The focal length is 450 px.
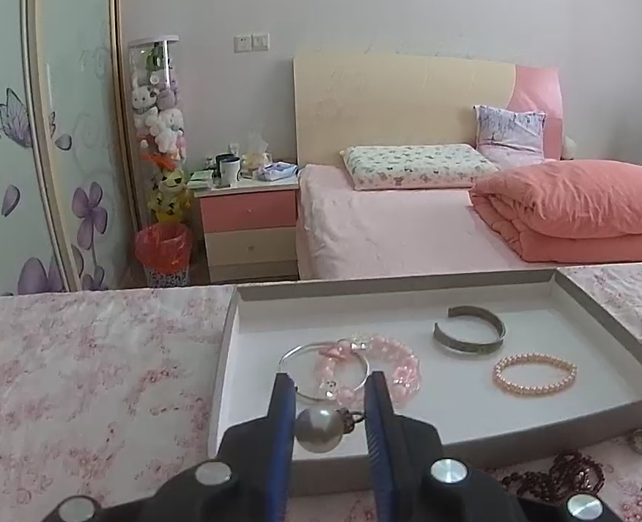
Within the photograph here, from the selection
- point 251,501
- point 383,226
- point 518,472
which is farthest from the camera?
point 383,226

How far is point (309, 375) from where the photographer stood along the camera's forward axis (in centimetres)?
33.2

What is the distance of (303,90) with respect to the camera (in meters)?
2.082

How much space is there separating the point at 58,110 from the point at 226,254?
1.010 m

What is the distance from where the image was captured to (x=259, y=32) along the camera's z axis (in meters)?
2.014

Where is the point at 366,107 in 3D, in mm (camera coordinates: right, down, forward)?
(220, -762, 2136)

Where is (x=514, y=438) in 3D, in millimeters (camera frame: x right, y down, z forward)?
(111, 101, 227)

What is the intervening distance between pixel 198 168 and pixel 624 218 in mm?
1928

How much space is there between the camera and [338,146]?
2188 millimetres

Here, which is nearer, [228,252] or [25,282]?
[25,282]

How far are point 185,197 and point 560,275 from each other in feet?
6.172

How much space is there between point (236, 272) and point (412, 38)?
147.9cm

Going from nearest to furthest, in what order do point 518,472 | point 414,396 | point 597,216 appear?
point 518,472
point 414,396
point 597,216

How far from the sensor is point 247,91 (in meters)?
2.121

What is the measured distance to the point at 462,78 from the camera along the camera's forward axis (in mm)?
2120

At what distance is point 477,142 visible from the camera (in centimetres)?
217.0

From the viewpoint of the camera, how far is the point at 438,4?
202.1cm

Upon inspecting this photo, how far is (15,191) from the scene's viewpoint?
1.161 m

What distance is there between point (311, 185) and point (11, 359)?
166.0 cm

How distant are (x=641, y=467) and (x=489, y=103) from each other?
7.483 feet

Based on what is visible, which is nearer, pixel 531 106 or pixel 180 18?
pixel 180 18

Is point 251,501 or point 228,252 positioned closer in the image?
point 251,501

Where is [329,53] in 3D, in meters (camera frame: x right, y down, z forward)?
(0.037, -1.022, 2.049)
